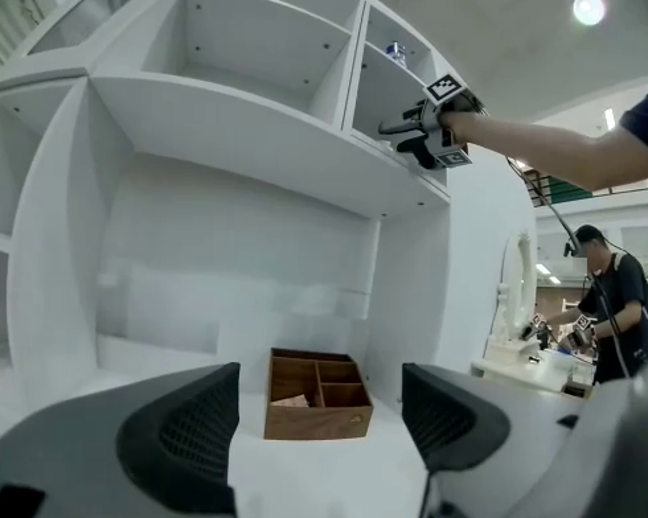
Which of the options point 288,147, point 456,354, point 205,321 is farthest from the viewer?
point 456,354

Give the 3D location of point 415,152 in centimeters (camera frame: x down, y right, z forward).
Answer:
(-21.7, 18.4, 36.0)

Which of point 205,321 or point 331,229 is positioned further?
point 331,229

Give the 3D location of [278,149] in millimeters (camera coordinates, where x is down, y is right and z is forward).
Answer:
(-199, -82, 335)

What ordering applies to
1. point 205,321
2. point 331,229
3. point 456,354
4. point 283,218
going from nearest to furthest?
point 205,321
point 283,218
point 331,229
point 456,354

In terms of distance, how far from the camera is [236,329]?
0.401 metres

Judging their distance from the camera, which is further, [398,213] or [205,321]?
[398,213]

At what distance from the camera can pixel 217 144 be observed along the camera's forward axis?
0.327 m

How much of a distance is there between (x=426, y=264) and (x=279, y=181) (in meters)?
0.399

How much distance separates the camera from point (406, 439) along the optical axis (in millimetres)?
292

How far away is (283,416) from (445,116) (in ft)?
1.881

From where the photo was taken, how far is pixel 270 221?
484 mm

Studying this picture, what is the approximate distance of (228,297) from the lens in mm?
433

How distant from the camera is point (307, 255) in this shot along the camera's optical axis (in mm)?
522

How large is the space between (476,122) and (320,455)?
59.4cm

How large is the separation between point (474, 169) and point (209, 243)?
1.214 meters

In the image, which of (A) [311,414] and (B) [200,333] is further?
(B) [200,333]

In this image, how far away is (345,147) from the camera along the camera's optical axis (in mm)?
303

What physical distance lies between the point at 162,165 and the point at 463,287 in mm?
1117

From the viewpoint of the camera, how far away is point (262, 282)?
1.539ft

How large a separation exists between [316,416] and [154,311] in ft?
1.349

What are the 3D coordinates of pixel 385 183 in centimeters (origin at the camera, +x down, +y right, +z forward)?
(-15.7, 12.5, 38.9)

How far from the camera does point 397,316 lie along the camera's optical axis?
1.554ft
